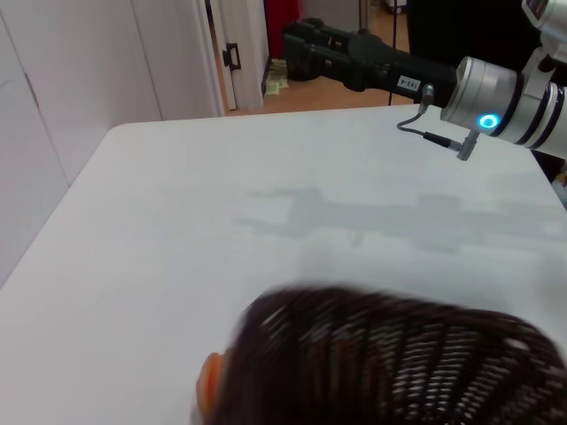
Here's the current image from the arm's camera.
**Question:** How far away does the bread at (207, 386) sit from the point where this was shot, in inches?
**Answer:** 18.5in.

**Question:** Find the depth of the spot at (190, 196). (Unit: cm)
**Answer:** 78.8cm.

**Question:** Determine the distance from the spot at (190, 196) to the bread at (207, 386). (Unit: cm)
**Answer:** 36.9cm.

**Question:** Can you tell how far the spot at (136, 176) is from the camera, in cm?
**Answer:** 85.1cm.

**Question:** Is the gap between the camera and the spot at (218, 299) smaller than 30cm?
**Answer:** Nope.

